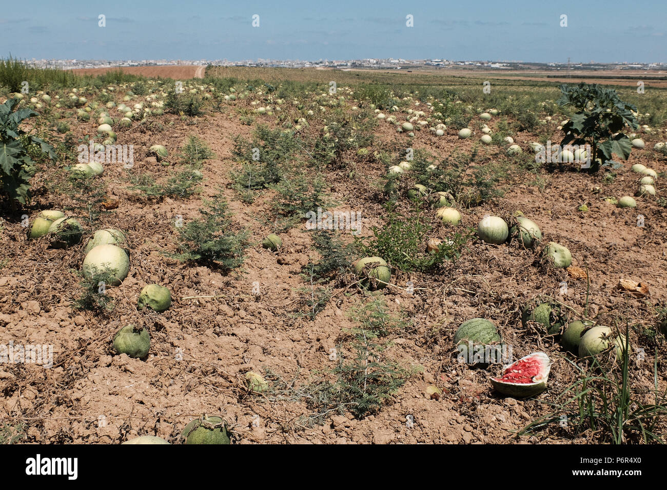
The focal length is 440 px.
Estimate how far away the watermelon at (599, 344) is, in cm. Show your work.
Opposite edges: (578, 347), (626, 347)
Real size ≈ 40.0 cm
Size in the image = 626 - 578 = 48 px
Depth = focal length × real size / size in the image = 440 × 40.0 / 48 = 366.7 cm
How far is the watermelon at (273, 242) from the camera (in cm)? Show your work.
Opposite edges: (262, 243), (282, 243)
Real size ≈ 27.4 cm
Size in the image = 282 - 262 = 20 px
Depth = focal length × real size / size in the image = 440 × 27.4 / 20 = 602.8 cm
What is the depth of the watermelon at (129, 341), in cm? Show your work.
Opposite edges: (113, 341), (150, 341)
Real size ≈ 31.6 cm
Size in the image = 150 - 113 = 37 px
Depth = focal length × real size / size in the image = 440 × 31.6 / 37 = 375.8 cm
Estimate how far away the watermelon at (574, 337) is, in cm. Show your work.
Opposite edges: (587, 320), (570, 352)
Real size ≈ 31.9 cm
Size in the image = √((587 - 570)² + (352 - 320)²) = 36 px
Depth = focal length × real size / size in the image = 440 × 31.9 / 36 = 389.9 cm
